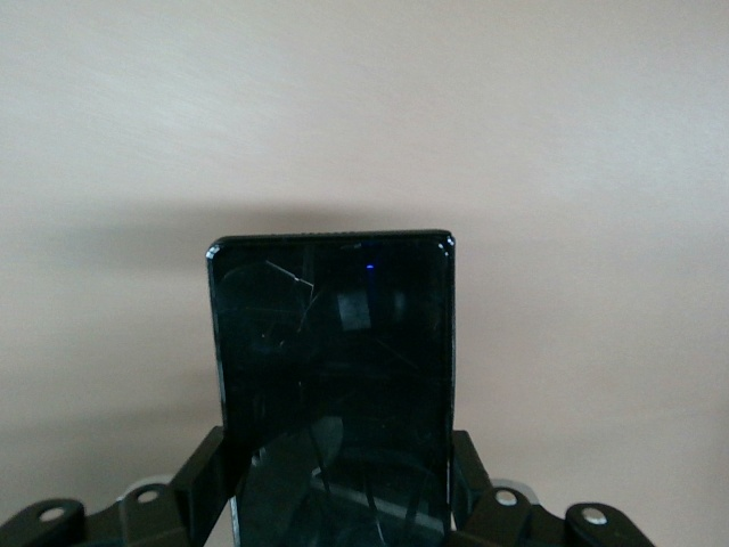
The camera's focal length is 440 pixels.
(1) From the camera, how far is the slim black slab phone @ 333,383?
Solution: 0.130 metres
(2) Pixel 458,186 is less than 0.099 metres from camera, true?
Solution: No
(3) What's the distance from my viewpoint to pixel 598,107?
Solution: 0.248 metres
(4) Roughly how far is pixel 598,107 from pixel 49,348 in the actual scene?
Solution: 0.309 metres
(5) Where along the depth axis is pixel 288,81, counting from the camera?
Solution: 0.202 metres
